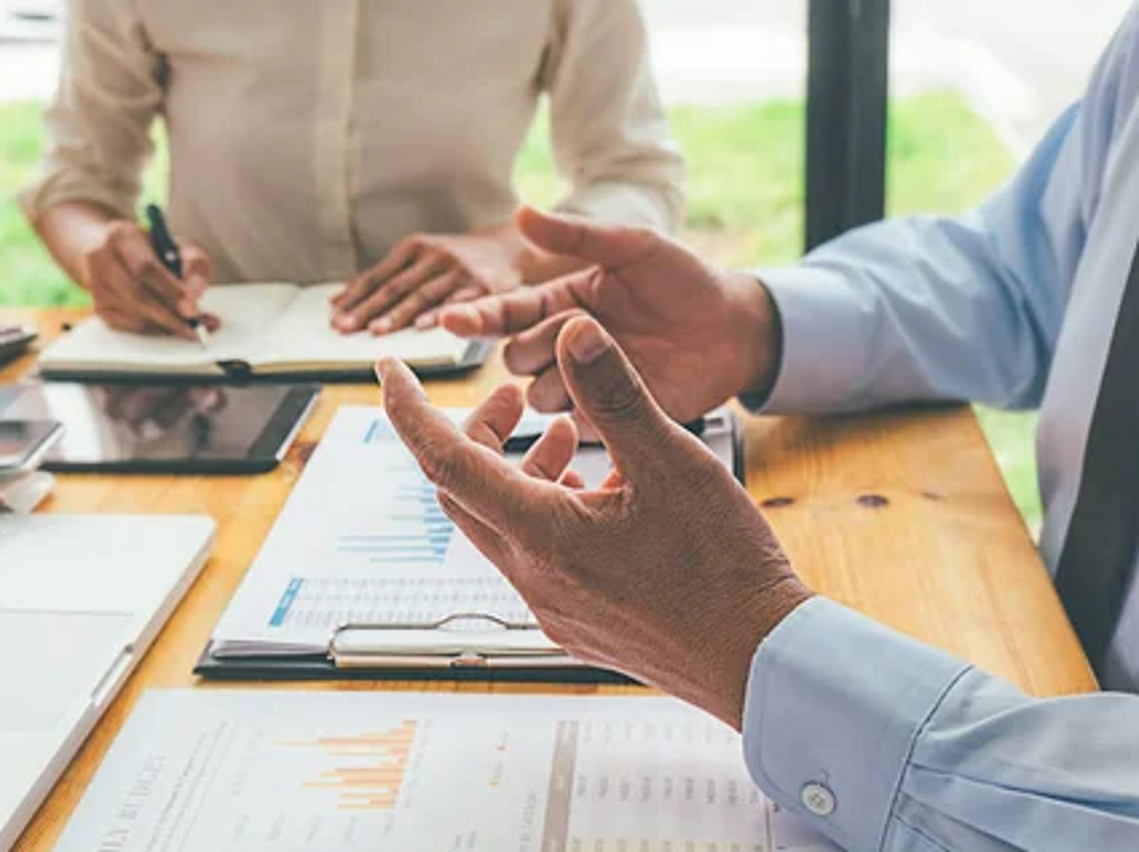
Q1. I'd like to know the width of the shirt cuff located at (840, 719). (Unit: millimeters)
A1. approximately 71 millimeters

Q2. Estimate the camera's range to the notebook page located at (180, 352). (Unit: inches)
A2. approximately 53.6 inches

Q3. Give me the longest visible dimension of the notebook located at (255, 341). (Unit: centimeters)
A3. approximately 26.9 centimeters

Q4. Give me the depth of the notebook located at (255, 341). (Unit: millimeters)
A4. approximately 1382 millimeters

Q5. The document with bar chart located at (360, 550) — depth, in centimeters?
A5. approximately 109.1 centimeters

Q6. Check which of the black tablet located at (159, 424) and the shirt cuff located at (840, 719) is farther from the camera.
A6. the black tablet

